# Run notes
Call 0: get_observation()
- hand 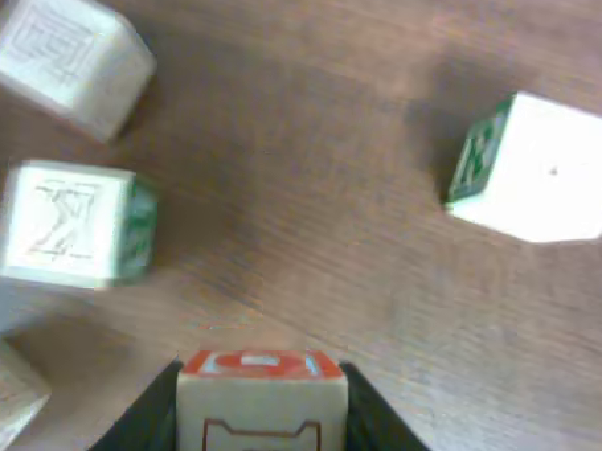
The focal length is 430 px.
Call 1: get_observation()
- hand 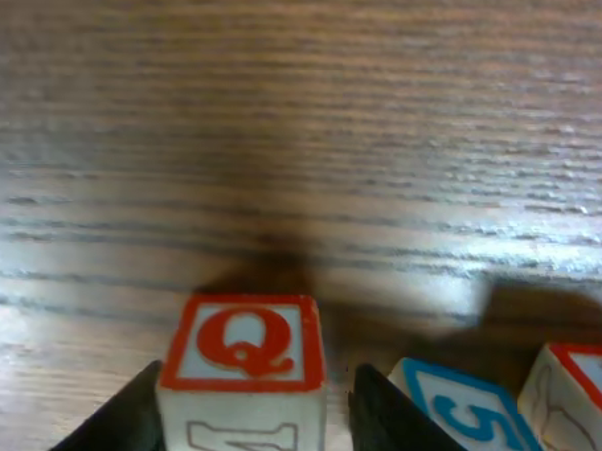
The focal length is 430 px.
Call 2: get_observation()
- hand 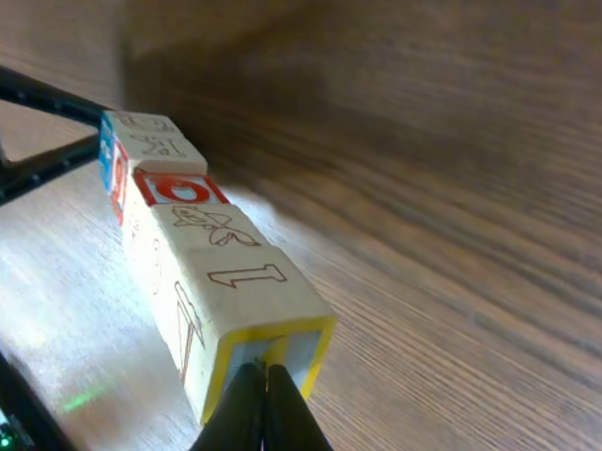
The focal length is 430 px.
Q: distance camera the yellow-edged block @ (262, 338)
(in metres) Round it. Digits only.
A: 0.09
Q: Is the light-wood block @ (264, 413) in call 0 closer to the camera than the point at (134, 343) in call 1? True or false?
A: True
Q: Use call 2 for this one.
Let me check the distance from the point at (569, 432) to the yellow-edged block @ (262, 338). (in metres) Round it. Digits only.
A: 0.10
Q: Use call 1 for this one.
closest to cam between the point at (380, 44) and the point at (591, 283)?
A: point at (380, 44)
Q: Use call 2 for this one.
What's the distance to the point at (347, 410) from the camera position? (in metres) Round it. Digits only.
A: 0.17
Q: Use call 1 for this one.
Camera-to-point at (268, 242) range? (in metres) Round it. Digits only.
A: 0.09
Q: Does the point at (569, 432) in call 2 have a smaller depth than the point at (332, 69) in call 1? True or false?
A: False
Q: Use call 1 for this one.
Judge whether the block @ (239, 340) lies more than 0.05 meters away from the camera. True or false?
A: True
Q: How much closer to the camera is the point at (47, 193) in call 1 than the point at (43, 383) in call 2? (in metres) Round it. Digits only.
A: 0.30
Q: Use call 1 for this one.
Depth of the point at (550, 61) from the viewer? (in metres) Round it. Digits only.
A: 0.08
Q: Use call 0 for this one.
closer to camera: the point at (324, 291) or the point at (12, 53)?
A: point at (12, 53)
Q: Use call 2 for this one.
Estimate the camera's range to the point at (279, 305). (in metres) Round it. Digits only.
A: 0.10
